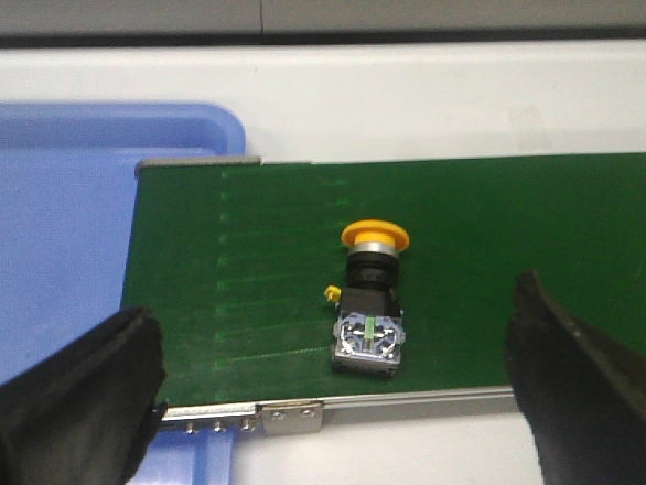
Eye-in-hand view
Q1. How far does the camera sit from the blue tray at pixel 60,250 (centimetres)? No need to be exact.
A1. 38 centimetres.

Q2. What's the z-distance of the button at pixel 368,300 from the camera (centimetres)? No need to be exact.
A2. 29 centimetres.

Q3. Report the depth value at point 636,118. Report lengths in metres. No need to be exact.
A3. 0.46 metres.

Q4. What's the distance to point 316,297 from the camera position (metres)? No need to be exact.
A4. 0.31 metres.

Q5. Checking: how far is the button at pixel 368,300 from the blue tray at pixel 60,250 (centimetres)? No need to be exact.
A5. 23 centimetres.

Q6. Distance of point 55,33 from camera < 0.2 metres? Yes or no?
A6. No.

